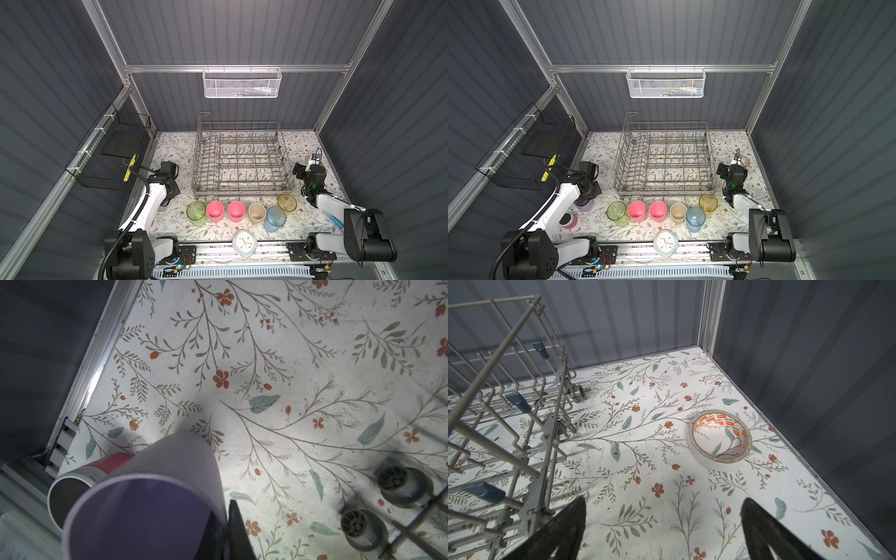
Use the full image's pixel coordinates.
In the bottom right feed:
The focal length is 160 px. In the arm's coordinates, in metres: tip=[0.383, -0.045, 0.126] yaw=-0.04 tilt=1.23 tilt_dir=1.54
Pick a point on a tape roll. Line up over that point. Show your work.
Tape roll: at (719, 441)
Going straight down, the gripper lands at: (665, 538)
Error right in the image ~ 0.089 m
Error up in the image ~ 0.119 m
Image right, in the arm's axes = (cos(yaw), sin(yaw)) = (cos(-0.04), sin(-0.04)) = (0.999, -0.040)
Image up, in the arm's axes = (-sin(yaw), cos(yaw)) = (0.040, 0.999)
Move = error right * image right + error up * image up = 0.089 * (0.999, -0.040) + 0.119 * (0.040, 0.999) = (0.094, 0.115) m
Goal = tip + move = (0.383, -0.045) + (0.094, 0.115) = (0.477, 0.070) m
Length of the move = sqrt(0.094**2 + 0.115**2) = 0.149 m
Already lined up (within 0.02 m)? 0.149 >= 0.02, so no
